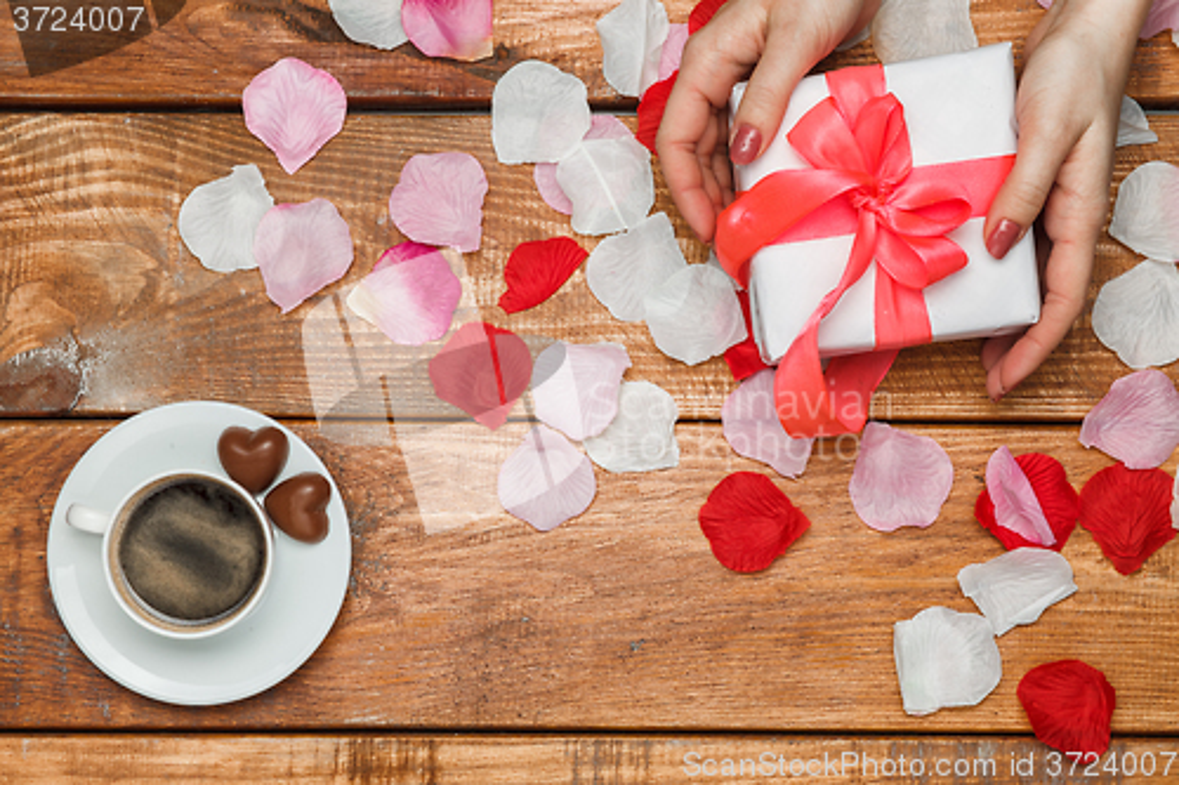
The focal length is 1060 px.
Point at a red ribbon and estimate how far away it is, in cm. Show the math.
Location: (878, 222)
Edge pixels: (817, 434), (883, 71)
Apparent size = √((883 - 817)² + (434 - 71)²) = 369 px
Physical size ≈ 16.6 cm
Distance = focal length · physical size / apparent size = 1060 · 16.6 / 369 = 47.7 cm
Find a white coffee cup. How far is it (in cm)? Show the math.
Location: (185, 552)
Edge pixels: (67, 517), (269, 578)
Apparent size = √((269 - 67)² + (578 - 517)²) = 211 px
Physical size ≈ 9.8 cm
Distance = focal length · physical size / apparent size = 1060 · 9.8 / 211 = 49.2 cm
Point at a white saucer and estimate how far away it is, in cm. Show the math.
Location: (222, 651)
Edge pixels: (93, 446), (284, 677)
Apparent size = √((284 - 93)² + (677 - 446)²) = 300 px
Physical size ≈ 14.2 cm
Distance = focal length · physical size / apparent size = 1060 · 14.2 / 300 = 50.2 cm
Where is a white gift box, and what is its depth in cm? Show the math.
Location: (937, 135)
Edge pixels: (776, 361), (1010, 45)
Apparent size = √((1010 - 776)² + (361 - 45)²) = 393 px
Physical size ≈ 17.8 cm
Distance = focal length · physical size / apparent size = 1060 · 17.8 / 393 = 48.0 cm
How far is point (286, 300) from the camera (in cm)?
53.5
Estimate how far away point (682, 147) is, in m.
0.512
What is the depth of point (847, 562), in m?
0.535
